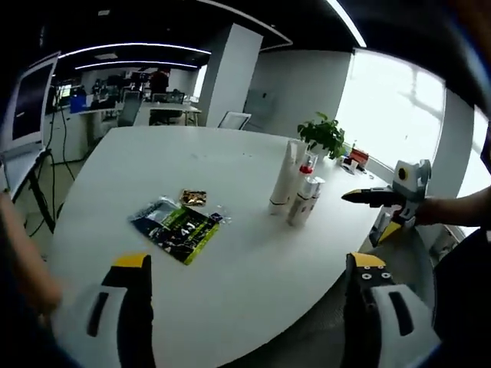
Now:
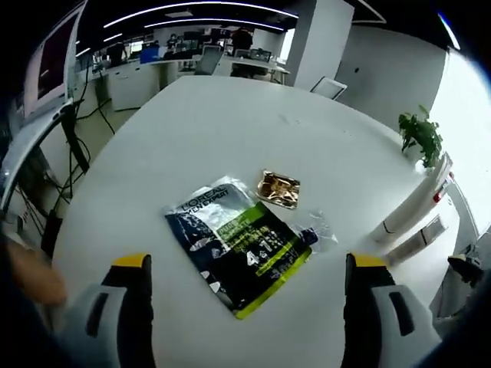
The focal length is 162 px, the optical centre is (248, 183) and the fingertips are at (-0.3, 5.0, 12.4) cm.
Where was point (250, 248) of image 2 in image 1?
[182, 227]
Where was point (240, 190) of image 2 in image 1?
[170, 202]
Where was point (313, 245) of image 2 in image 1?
[220, 221]
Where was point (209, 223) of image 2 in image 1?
[156, 220]
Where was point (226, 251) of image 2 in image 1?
[169, 230]
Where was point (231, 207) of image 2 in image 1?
[166, 210]
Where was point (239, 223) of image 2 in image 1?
[173, 217]
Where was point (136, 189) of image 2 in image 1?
[105, 212]
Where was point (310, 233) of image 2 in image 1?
[216, 215]
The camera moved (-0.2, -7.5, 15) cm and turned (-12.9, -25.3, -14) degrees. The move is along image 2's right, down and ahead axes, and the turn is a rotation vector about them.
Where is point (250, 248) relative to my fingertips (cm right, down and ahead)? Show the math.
In image 1: (182, 227)
Lens distortion: small
Corrected for the turn = (182, 227) rotated by (12.9, 25.3, 14) degrees = (254, 180)
Disparity in y = 180 - 248 = -68 px
Pixels from centre = 180 - 183 = -3 px
Depth = (focal length * move down - pixels from centre * move ahead) / disparity = (162 * (-7.5) - (-3) * 15) / (-68) = (-1215 - (-45)) / (-68) = -1170 / (-68) = 17.2 cm
Right of the camera: about 0.2 cm
Down from the camera: about 7.3 cm
Offset = (right, down, depth) - fingertips = (0.2, 7.3, 17.2) - (-0.3, 5.0, 12.4) = (0.5, 2.3, 4.8) cm
Between the fingers? no
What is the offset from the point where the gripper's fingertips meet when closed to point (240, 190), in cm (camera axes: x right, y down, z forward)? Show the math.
In image 1: (170, 202)
Lens distortion: small
Corrected for the turn = (170, 202) rotated by (12.9, 25.3, 14) degrees = (248, 156)
Disparity in y = 156 - 190 = -34 px
Pixels from centre = 156 - 183 = -27 px
Depth = (focal length * move down - pixels from centre * move ahead) / disparity = (162 * (-7.5) - (-27) * 15) / (-34) = (-1215 - (-405)) / (-34) = -810 / (-34) = 23.8 cm
Right of the camera = (x - centre x) * depth / focal length = (240 - 248) * 23.8 / 162 = -1.2 cm
Down from the camera = (y - centre y) * depth / focal length = (190 - 183) * 23.8 / 162 = 1.0 cm
Offset = (right, down, depth) - fingertips = (-1.2, 1.0, 23.8) - (-0.3, 5.0, 12.4) = (-0.9, -4.0, 11.4) cm
Between the fingers? no
